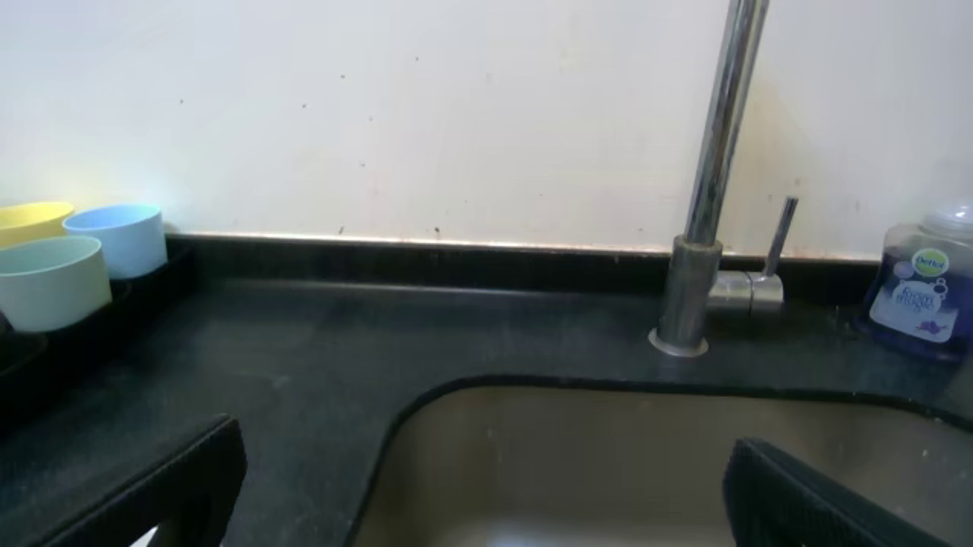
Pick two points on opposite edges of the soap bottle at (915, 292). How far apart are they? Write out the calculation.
Real span ≈ 11.2 cm
Edges: (915, 225), (915, 354)
Span in the image = 354 - 225 = 129 px
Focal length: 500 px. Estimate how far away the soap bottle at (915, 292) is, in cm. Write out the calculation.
Depth = focal length × real span / span in the image = 500 × 11.2 / 129 = 43.4 cm
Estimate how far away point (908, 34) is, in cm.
41.7
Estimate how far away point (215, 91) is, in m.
0.467
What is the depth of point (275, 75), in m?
0.456
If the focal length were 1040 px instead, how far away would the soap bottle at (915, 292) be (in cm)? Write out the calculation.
Depth = focal length × real span / span in the image = 1040 × 11.2 / 129 = 90.3 cm
